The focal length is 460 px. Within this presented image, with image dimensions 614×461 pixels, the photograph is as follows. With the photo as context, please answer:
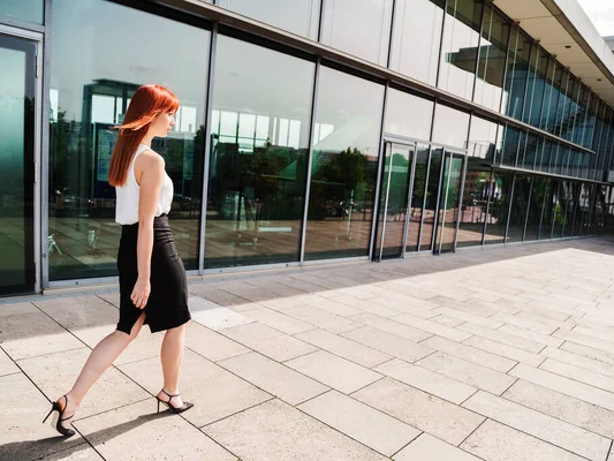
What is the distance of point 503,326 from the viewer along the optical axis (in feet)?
17.9

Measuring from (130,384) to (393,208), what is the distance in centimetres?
686

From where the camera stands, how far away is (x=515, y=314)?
20.1 ft

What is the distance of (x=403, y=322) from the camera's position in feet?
17.0

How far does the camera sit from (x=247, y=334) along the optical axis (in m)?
4.23

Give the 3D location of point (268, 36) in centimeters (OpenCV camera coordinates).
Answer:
(-52, -265, 627)

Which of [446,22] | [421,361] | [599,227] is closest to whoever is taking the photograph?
[421,361]

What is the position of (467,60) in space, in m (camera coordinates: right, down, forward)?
(3.52, -3.74, 10.27)

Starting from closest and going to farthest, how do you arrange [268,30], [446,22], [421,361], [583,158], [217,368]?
[217,368] < [421,361] < [268,30] < [446,22] < [583,158]

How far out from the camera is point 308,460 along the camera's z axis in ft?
8.03

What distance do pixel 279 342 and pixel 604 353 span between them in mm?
3437

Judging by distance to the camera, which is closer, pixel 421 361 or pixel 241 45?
pixel 421 361

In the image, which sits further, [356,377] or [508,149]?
[508,149]

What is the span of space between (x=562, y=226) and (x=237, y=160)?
16.8 metres

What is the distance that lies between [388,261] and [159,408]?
273 inches

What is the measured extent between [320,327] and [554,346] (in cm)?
248

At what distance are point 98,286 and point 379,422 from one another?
3629mm

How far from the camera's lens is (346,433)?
276cm

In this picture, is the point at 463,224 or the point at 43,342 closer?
the point at 43,342

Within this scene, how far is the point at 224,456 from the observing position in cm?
239

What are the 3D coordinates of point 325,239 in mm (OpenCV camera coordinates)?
(315, 149, 7965)

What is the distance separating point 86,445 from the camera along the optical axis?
2.35 meters

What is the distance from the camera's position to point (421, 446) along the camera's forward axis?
2.72 metres
